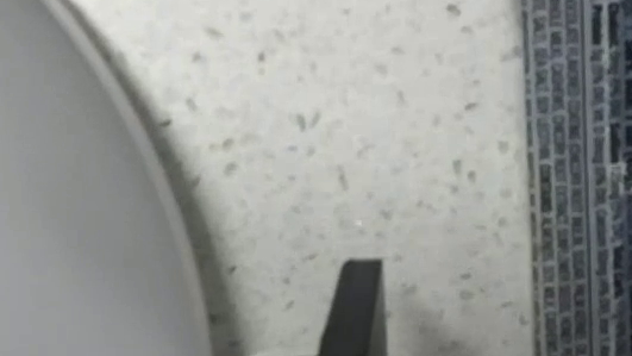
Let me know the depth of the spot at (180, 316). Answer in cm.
19.4

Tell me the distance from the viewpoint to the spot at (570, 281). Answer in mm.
168

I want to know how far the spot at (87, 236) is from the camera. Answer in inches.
7.8

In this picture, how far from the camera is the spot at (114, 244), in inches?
7.7

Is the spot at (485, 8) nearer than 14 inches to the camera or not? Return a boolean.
True

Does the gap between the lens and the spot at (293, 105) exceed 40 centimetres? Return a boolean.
False

